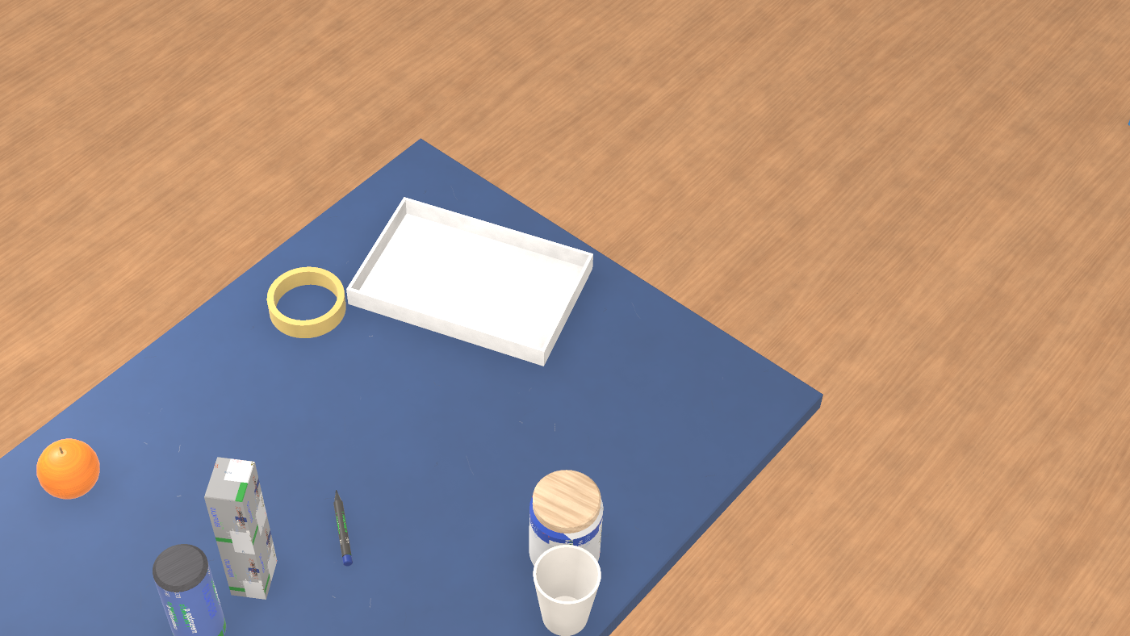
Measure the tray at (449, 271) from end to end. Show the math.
Real size ≈ 26.5 cm
Endpoints: (373, 248), (571, 310)
Size in the image = √((571 - 373)² + (310 - 248)²) = 207 px
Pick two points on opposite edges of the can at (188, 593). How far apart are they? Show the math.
Real size ≈ 5.1 cm
Endpoints: (162, 601), (214, 586)
Size in the image = √((214 - 162)² + (601 - 586)²) = 54 px
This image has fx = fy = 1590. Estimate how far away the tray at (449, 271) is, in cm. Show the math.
Distance = focal length · real size / size in the image = 1590 · 26.5 / 207 = 203.6 cm
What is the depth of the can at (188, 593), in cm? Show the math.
Distance = focal length · real size / size in the image = 1590 · 5.1 / 54 = 150.2 cm
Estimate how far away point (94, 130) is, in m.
3.143
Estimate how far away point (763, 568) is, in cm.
254.5
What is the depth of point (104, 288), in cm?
288.4
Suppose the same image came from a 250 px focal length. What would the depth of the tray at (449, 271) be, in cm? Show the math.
Distance = focal length · real size / size in the image = 250 · 26.5 / 207 = 32.0 cm
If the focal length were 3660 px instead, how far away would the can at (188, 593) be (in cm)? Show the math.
Distance = focal length · real size / size in the image = 3660 · 5.1 / 54 = 345.7 cm
